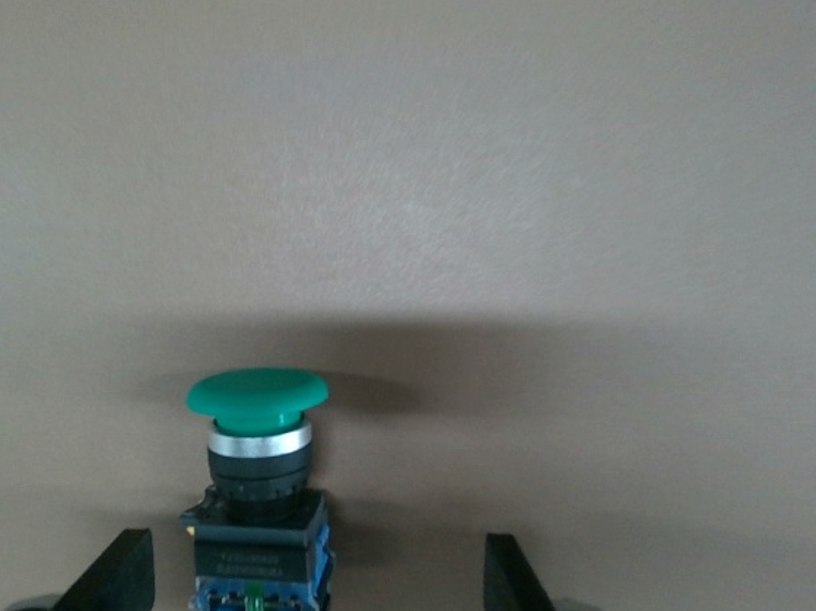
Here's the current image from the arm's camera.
The in-plane displacement between the gripper axis and the green cap amounts to 1.7 centimeters to the left and 4.8 centimeters up.
